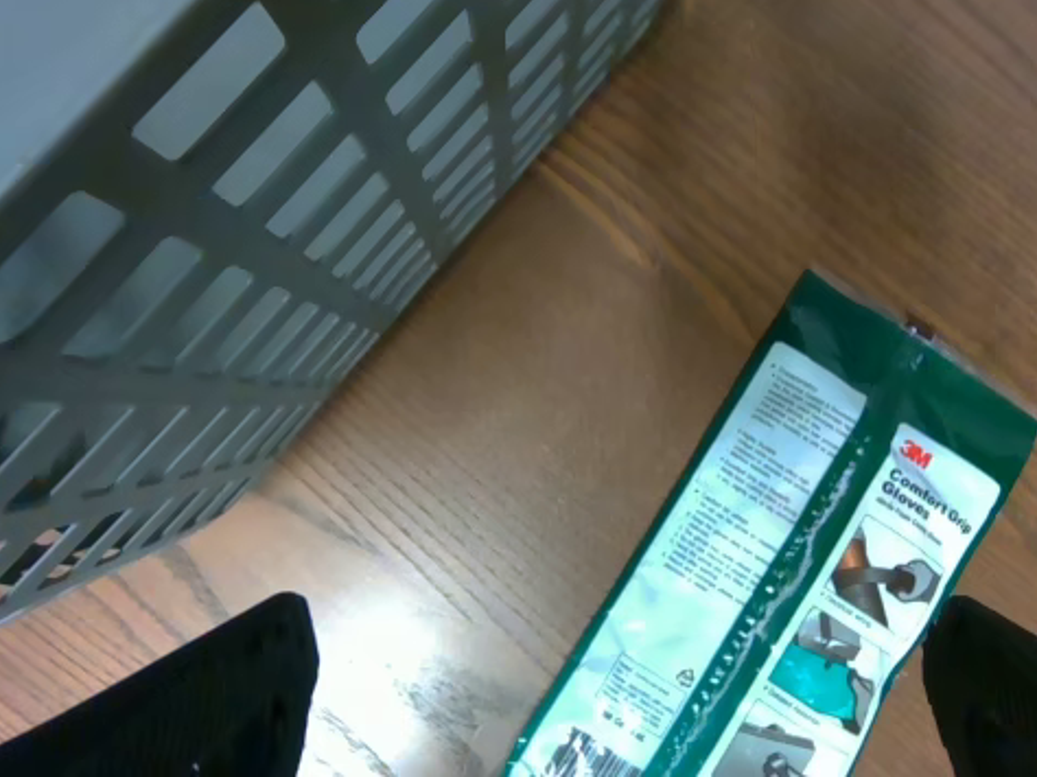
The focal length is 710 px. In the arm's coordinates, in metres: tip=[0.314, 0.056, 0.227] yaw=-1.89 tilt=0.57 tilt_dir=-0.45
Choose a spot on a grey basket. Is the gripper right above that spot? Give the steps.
Grey basket: pixel (189, 241)
Going straight down, the gripper lands at: (571, 513)
Gap right in the image ≈ -0.073 m
Gap up in the image ≈ 0.060 m
Image right, in the arm's axes = (cos(yaw), sin(yaw)) = (cos(-1.89), sin(-1.89)) = (-0.314, -0.949)
Image up, in the arm's axes = (-sin(yaw), cos(yaw)) = (0.949, -0.314)
Move = gap right · image right + gap up · image up = -0.073 · (-0.314, -0.949) + 0.060 · (0.949, -0.314) = (0.080, 0.050) m
Target = tip + move = (0.314, 0.056) + (0.080, 0.050) = (0.394, 0.106) m
Length of the move = √(0.080² + 0.050²) = 0.094 m
Lined up (within 0.02 m)? 0.094 ≥ 0.02, so no
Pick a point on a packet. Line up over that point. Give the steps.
Packet: pixel (860, 456)
Going straight down, the gripper lands at: (571, 513)
Gap right in the image ≈ 0.133 m
Gap up in the image ≈ 0.027 m
Image right, in the arm's axes = (cos(yaw), sin(yaw)) = (cos(-1.89), sin(-1.89)) = (-0.314, -0.949)
Image up, in the arm's axes = (-sin(yaw), cos(yaw)) = (0.949, -0.314)
Move = gap right · image right + gap up · image up = 0.133 · (-0.314, -0.949) + 0.027 · (0.949, -0.314) = (-0.016, -0.135) m
Target = tip + move = (0.314, 0.056) + (-0.016, -0.135) = (0.298, -0.079) m
Length of the move = √((-0.016)² + (-0.135)²) = 0.136 m
Lined up already (within 0.02 m)? 0.136 ≥ 0.02, so no
